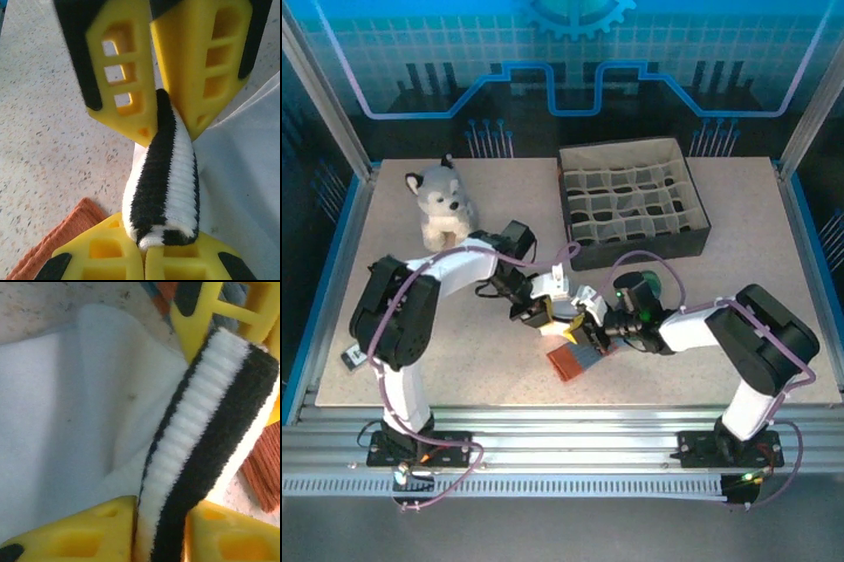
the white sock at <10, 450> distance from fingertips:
0.066 m.
